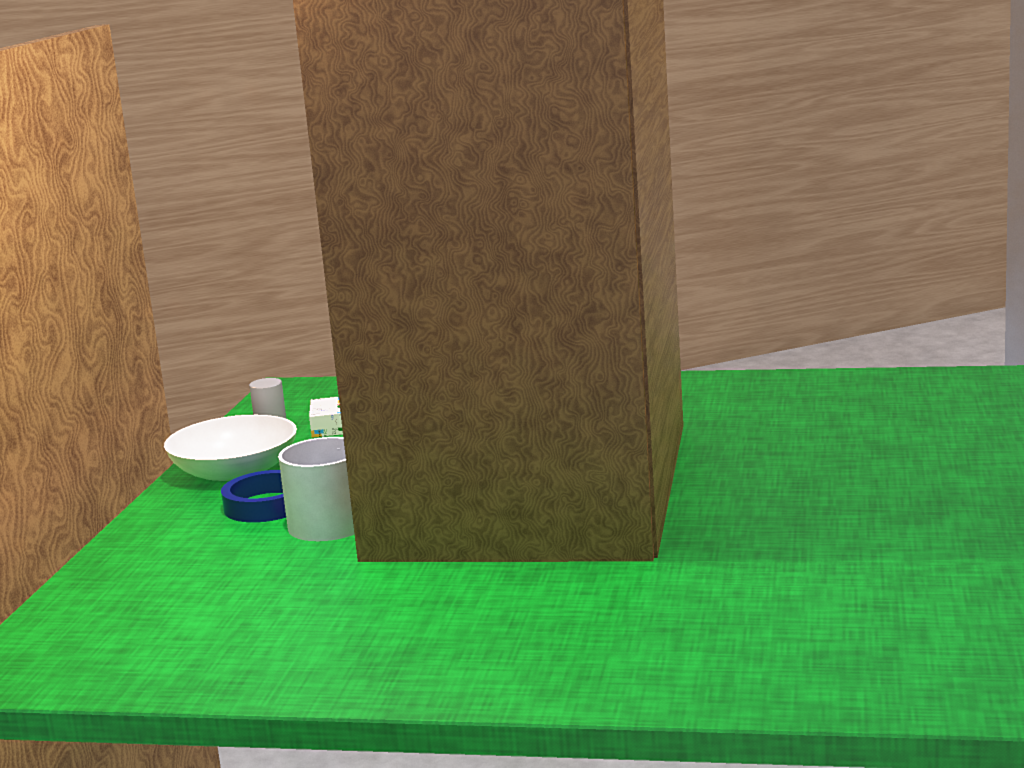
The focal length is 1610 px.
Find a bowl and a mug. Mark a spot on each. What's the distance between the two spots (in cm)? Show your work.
Bowl: pixel (230, 444), depth ≈ 195.0 cm
Mug: pixel (316, 489), depth ≈ 165.8 cm
Gap in the image plane ≈ 14.4 cm
Depth gap = 195.0 - 165.8 = 29.2 cm
Straight-line distance = sqrt(gap in the image plane^2 + depth gap^2) = sqrt(14.4^2 + 29.2^2) = 32.6 cm
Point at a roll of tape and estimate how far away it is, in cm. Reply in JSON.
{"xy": [254, 507], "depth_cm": 173.4}
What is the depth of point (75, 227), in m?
2.046
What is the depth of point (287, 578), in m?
1.591
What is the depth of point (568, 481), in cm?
155.1
